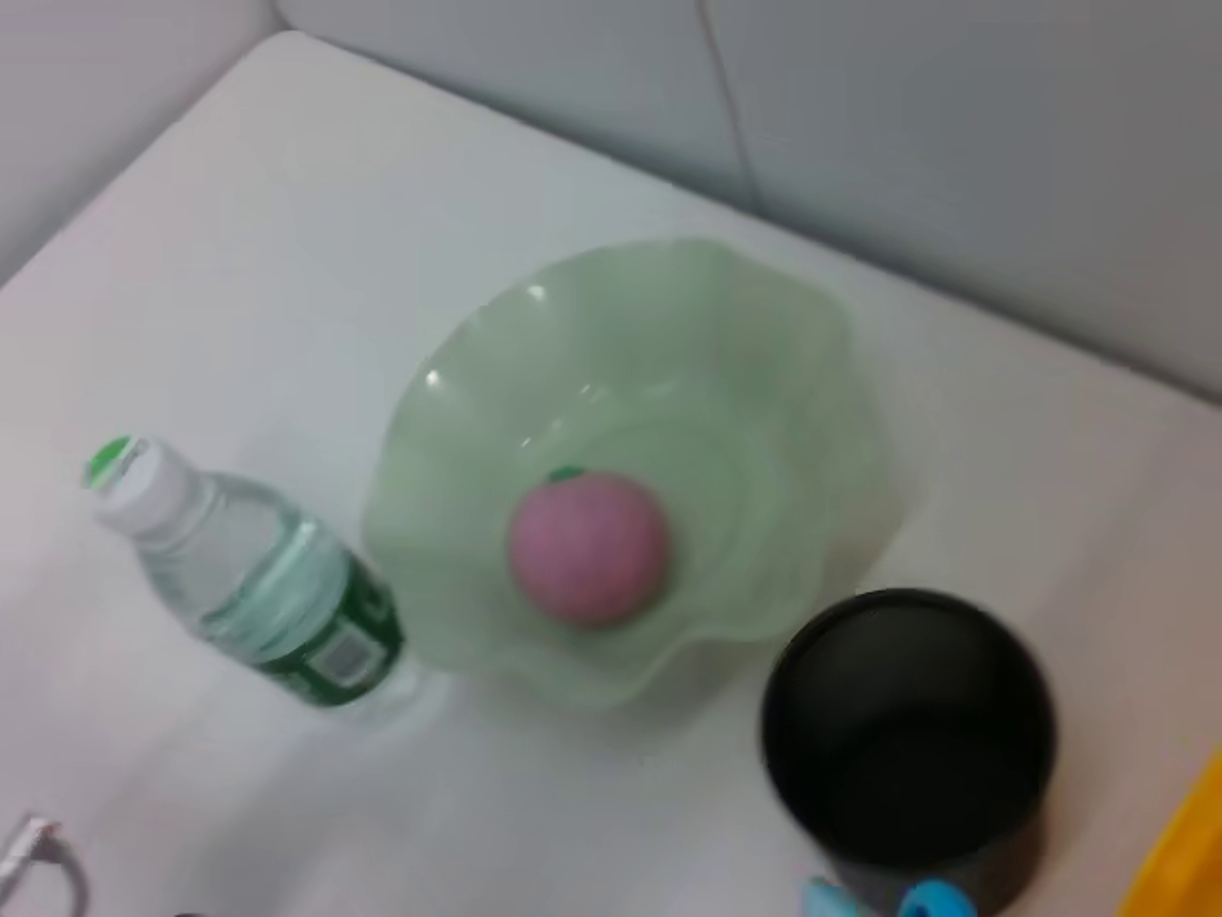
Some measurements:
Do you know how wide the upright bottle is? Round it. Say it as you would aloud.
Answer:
six centimetres
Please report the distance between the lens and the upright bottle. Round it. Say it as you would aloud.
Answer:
forty-one centimetres
